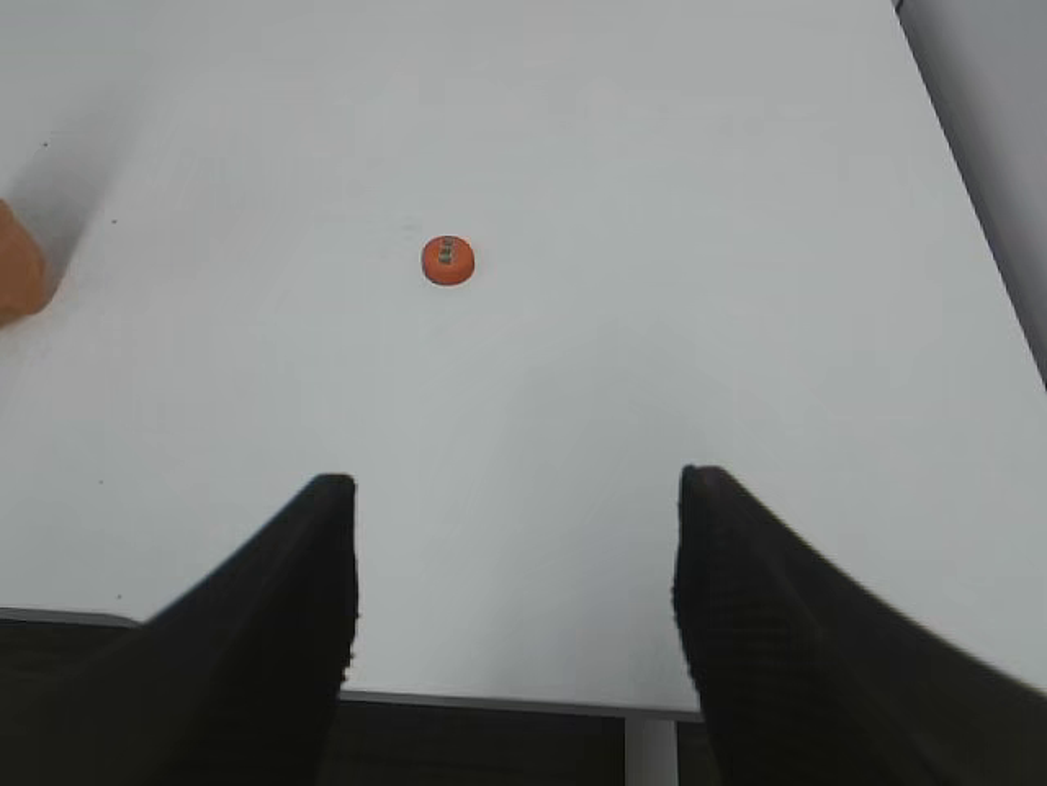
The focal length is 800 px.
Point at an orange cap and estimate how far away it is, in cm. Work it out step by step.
Position in the image: (449, 262)
Edges: (422, 260), (473, 260)
Size in pixels = 473 − 422 = 51 px
Physical size ≈ 2.6 cm
Depth = focal length × physical size / size in pixels = 800 × 2.6 / 51 = 40.8 cm
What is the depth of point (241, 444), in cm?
36.7
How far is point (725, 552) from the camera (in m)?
0.097
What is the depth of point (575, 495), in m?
0.349
